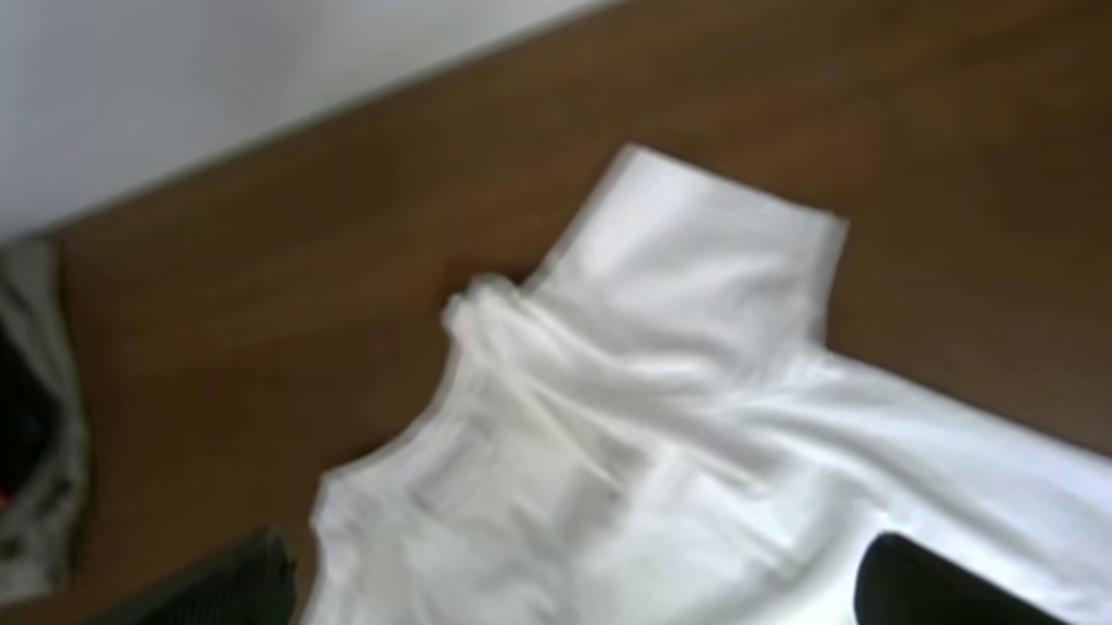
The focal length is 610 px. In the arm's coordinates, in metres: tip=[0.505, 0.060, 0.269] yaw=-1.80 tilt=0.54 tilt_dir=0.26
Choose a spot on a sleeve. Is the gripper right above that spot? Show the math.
Sleeve: pixel (702, 264)
Where the gripper would land: (705, 415)
Offset right in the image ≈ -0.001 m
Offset up in the image ≈ 0.090 m
Image right, in the arm's axes = (cos(yaw), sin(yaw)) = (cos(-1.80), sin(-1.80)) = (-0.227, -0.974)
Image up, in the arm's axes = (-sin(yaw), cos(yaw)) = (0.974, -0.227)
Move = offset right · image right + offset up · image up = -0.001 · (-0.227, -0.974) + 0.090 · (0.974, -0.227) = (0.088, -0.019) m
New position = tip + move = (0.505, 0.060) + (0.088, -0.019) = (0.593, 0.041) m
Distance to move = √(0.088² + (-0.019)²) = 0.090 m
Lined up (within 0.02 m)? 0.090 ≥ 0.02, so no
